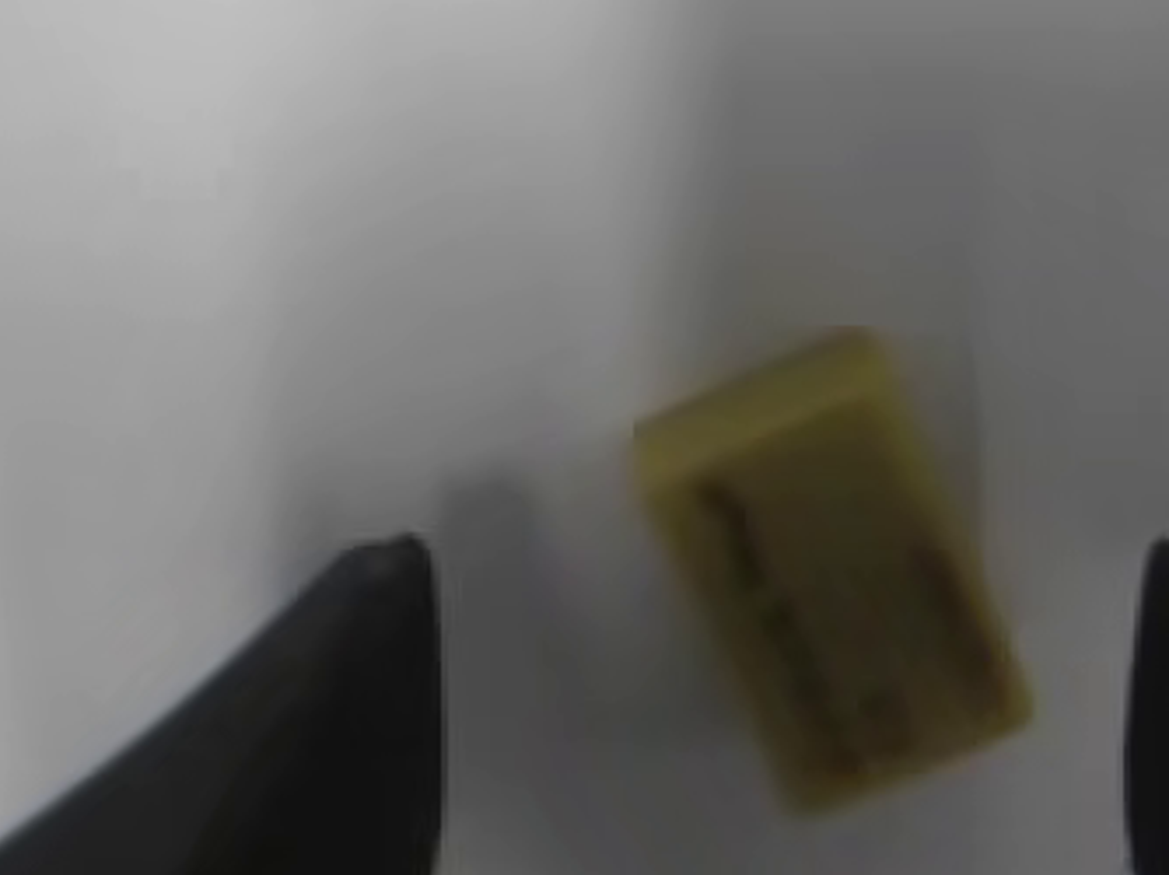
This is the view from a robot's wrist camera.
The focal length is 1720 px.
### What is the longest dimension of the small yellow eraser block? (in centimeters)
3.4

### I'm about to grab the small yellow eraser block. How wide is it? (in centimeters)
2.0

